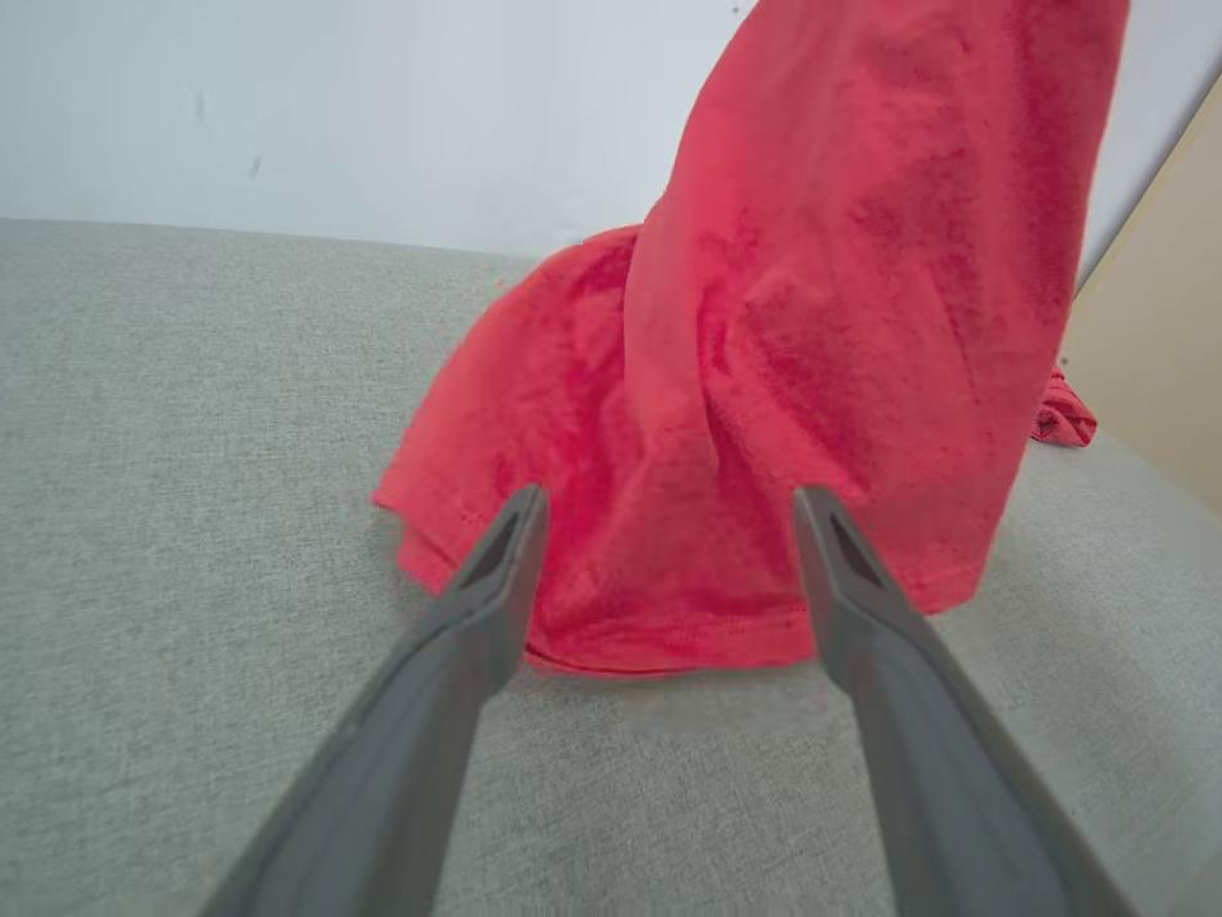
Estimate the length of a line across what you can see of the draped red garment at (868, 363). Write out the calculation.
Actual size ≈ 14.4 cm
Edges: (657, 203), (1015, 475)
Size in pixels = √((1015 - 657)² + (475 - 203)²) = 450 px
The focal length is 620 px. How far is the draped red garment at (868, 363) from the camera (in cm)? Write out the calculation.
Distance from the camera = focal length × actual size / size in pixels = 620 × 14.4 / 450 = 19.8 cm
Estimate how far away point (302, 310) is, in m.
0.281
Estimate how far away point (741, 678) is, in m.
0.208
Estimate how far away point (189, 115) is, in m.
0.395
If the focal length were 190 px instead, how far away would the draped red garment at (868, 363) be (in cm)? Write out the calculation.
Distance from the camera = focal length × actual size / size in pixels = 190 × 14.4 / 450 = 6.1 cm
